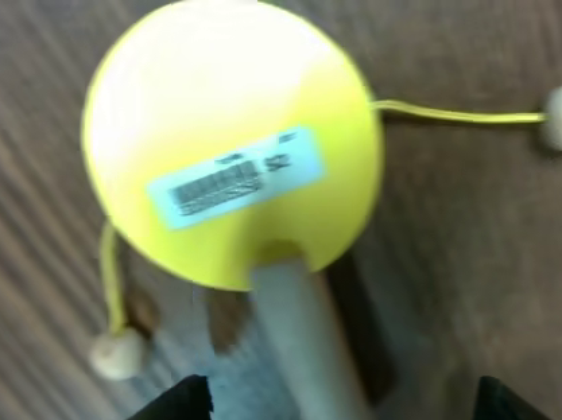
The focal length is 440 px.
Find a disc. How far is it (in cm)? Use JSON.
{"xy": [233, 146], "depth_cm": 7.6}
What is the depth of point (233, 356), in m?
0.105
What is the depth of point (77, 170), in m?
0.084
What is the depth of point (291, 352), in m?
0.088
